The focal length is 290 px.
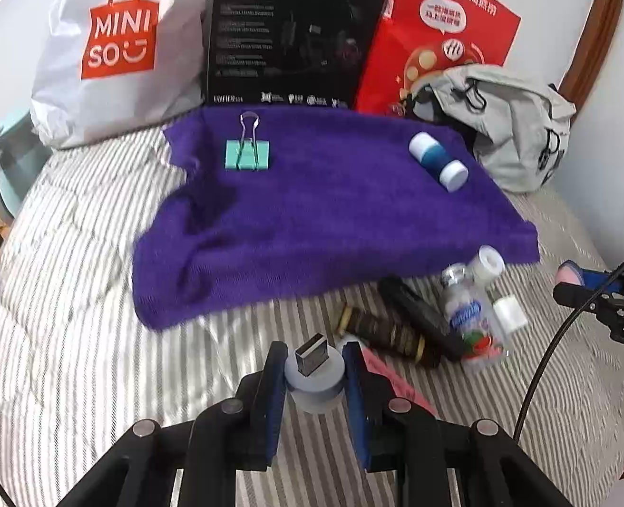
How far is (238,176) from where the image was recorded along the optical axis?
0.258 m

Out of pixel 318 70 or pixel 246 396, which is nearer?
pixel 246 396

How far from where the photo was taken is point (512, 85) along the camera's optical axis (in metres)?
0.261

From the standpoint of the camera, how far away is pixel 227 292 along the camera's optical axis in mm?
177

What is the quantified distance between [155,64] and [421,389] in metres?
0.386

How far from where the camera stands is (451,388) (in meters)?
0.170

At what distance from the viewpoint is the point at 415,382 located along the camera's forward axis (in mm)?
170

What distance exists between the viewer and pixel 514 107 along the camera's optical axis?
11.39 inches

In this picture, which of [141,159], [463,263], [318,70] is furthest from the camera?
[318,70]

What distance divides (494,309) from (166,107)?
15.90 inches

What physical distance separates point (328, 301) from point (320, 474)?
0.114 metres

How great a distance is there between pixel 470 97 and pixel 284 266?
0.334 metres

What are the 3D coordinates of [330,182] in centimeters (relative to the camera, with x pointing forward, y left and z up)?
(27.5, -1.8, 6.8)

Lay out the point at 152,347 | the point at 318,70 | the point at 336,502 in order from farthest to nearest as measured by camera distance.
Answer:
the point at 318,70
the point at 152,347
the point at 336,502

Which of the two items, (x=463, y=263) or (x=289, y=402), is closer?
(x=289, y=402)

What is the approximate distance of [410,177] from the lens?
311mm

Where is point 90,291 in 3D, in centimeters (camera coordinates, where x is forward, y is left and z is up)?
(16.9, 16.4, -2.4)

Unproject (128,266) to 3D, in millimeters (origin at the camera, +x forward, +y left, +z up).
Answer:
(189, 138, -7)

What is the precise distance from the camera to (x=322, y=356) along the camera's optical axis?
10.2 cm

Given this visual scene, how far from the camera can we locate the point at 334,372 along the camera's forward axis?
0.327 ft

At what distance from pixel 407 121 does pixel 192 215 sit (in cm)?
29.7

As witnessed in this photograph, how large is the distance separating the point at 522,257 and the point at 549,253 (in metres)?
0.102

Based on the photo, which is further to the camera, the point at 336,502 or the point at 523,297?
the point at 523,297
